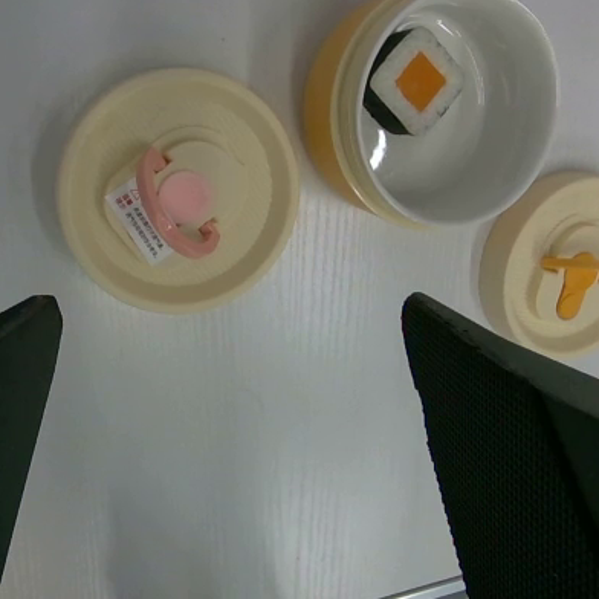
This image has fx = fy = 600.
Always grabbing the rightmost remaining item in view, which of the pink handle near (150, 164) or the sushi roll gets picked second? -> the pink handle
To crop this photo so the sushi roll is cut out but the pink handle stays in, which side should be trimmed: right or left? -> right
